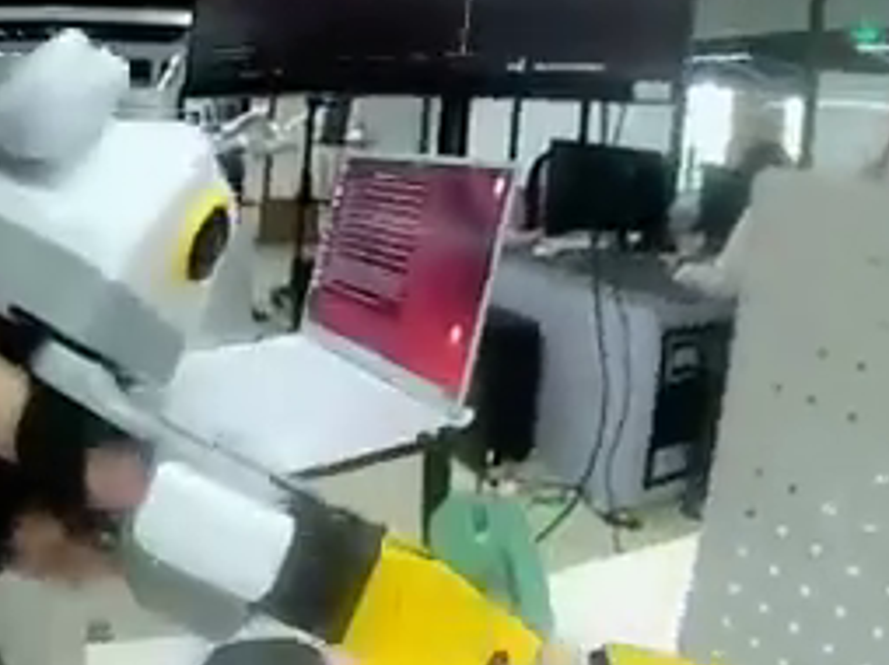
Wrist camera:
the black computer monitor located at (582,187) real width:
371 mm
